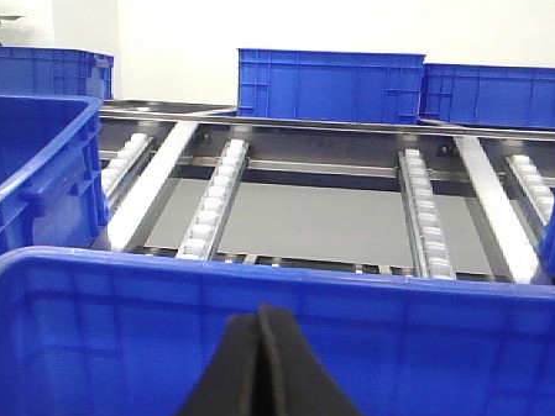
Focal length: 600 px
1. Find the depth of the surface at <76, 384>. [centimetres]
46 centimetres.
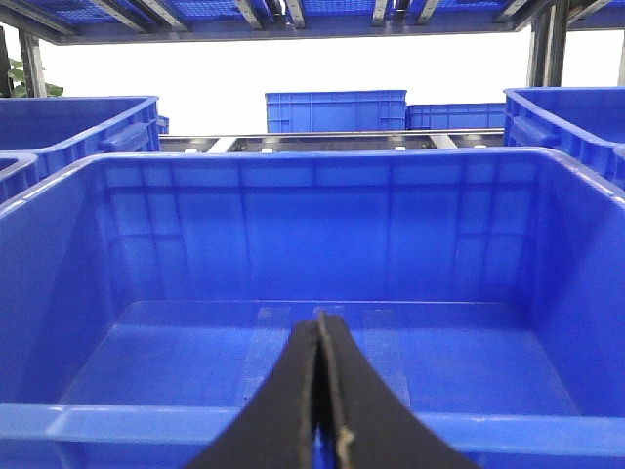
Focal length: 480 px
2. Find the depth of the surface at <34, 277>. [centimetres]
35 centimetres.
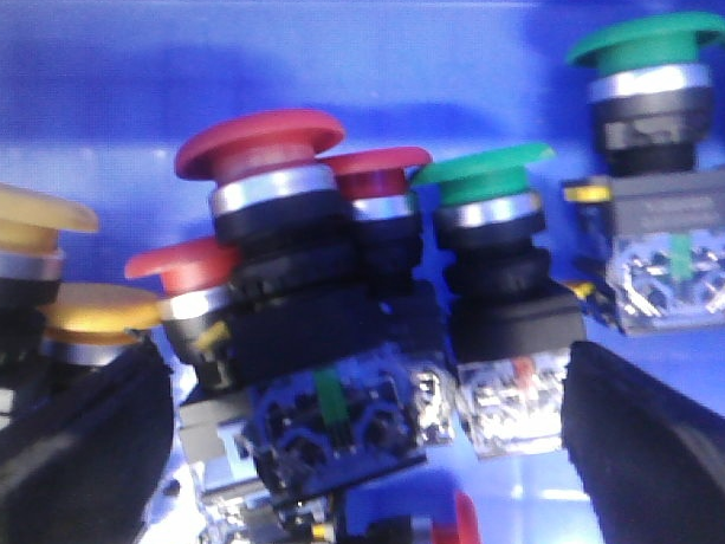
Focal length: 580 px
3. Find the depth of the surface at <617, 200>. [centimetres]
15 centimetres.
